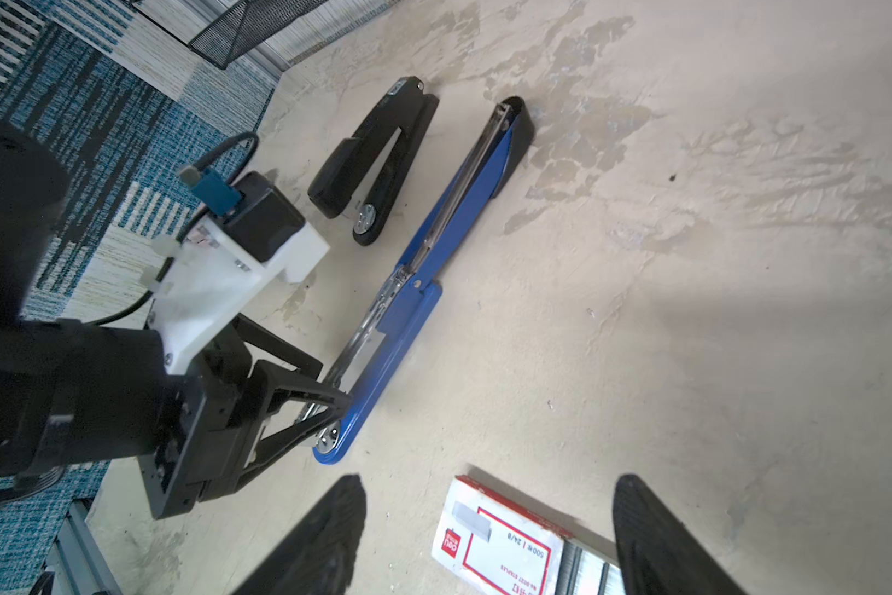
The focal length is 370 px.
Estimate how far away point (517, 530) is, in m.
0.181
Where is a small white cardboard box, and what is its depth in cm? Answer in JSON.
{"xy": [500, 547], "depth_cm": 18.2}
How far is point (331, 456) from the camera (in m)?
0.270
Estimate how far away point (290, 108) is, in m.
0.588
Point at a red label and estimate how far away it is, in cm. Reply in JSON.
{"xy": [452, 539], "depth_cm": 19.6}
